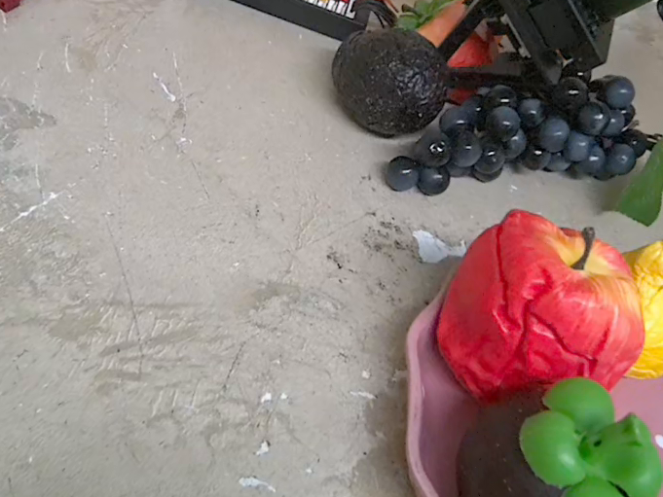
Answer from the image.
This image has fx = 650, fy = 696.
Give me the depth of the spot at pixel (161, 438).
24.2 centimetres

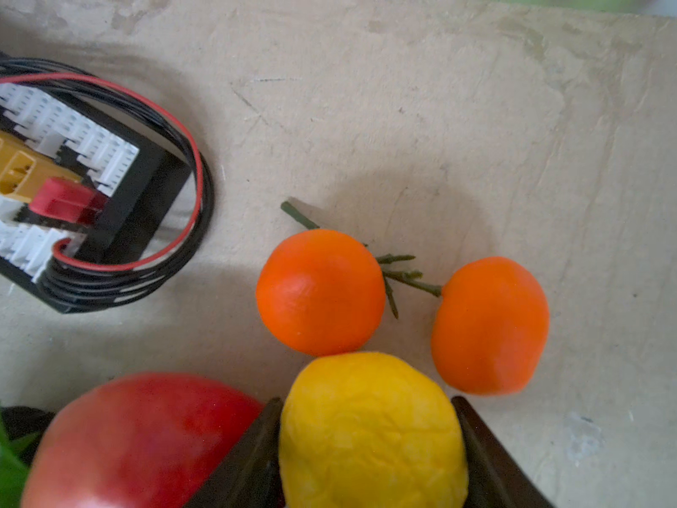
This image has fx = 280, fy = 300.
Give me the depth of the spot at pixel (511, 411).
11.1 centimetres

